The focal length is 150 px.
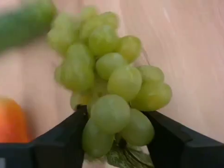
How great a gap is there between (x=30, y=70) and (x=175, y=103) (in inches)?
6.71

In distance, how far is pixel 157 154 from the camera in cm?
8.2

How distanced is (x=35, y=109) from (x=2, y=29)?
10.1cm

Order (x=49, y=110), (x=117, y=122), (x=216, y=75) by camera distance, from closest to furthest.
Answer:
(x=117, y=122) < (x=216, y=75) < (x=49, y=110)

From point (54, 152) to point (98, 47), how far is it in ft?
0.22

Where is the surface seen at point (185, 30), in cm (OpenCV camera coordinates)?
(7.1, -5.2, 15.0)

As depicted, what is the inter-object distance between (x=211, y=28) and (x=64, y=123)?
15.3 cm

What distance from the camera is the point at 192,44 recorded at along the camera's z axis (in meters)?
0.15

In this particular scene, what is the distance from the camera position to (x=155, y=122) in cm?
8.3

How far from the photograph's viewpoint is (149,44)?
15.6 centimetres

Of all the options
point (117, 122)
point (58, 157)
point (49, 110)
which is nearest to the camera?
point (58, 157)

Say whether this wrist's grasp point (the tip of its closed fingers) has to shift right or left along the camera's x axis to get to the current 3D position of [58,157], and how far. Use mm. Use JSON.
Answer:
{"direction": "left", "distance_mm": 20}

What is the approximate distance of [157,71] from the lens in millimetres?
96

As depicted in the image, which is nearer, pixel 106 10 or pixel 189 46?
pixel 189 46

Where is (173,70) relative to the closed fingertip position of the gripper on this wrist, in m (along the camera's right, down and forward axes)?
(0.055, -0.032, 0.037)

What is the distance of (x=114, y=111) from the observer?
0.07 m

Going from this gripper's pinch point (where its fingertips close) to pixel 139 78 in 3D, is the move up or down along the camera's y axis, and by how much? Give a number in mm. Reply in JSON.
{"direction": "up", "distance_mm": 22}

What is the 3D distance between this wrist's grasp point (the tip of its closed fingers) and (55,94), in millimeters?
91

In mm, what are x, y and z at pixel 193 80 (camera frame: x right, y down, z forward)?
(74, -3, 141)

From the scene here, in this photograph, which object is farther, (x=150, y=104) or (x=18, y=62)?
(x=18, y=62)

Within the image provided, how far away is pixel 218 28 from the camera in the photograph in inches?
5.68

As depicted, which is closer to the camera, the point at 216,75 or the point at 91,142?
the point at 91,142

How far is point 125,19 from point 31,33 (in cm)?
10.7

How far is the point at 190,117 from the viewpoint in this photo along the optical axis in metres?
0.14

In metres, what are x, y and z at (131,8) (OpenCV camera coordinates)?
(0.021, -0.083, 0.167)

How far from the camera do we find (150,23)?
0.16m
